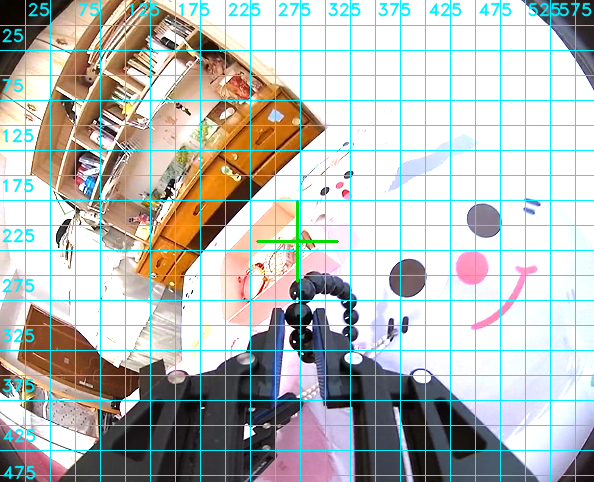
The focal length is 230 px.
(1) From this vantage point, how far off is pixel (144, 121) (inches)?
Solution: 29.1 in
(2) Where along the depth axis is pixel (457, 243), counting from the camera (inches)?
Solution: 7.0 in
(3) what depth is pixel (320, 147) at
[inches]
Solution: 15.8 in
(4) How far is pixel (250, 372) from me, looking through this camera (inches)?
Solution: 2.9 in
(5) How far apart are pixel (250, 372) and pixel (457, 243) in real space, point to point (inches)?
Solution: 8.1 in
